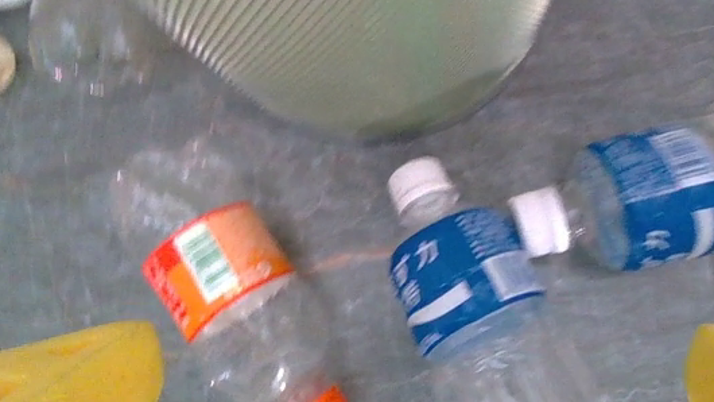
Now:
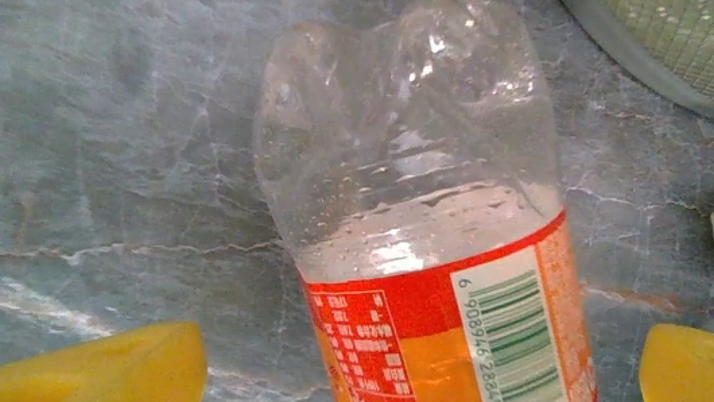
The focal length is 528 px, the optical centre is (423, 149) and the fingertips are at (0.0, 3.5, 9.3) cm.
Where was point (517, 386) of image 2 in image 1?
[211, 276]
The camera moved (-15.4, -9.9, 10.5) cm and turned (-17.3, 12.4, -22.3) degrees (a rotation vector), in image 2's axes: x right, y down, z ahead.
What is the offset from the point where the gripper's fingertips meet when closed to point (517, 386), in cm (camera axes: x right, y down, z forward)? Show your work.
In image 1: (211, 276)
Lens distortion: small
Without the rotation = (211, 276) rotated by (17.3, -12.4, 22.3) degrees = (61, -2)
Disparity in x = 61 − 517 = -456 px
Pixels from centre = 61 − 423 = -362 px
Depth = (focal length × move right − pixels from centre × move ahead) ÷ disparity = (528 × (-15.4) − (-362) × 10.5) ÷ (-456) = (-8131.2 − (-3801)) ÷ (-456) = -4330.2 ÷ (-456) = 9.5 cm
Right of the camera = (x − centre x) × depth ÷ focal length = (517 − 423) × 9.5 ÷ 528 = 1.7 cm
Down from the camera = (y − centre y) × depth ÷ focal length = (386 − 149) × 9.5 ÷ 528 = 4.3 cm
From the fingertips = (right, down, depth) − fingertips = (1.7, 4.3, 9.5) − (0.0, 3.5, 9.3) = (1.7, 0.8, 0.2) cm
Between the fingers? yes
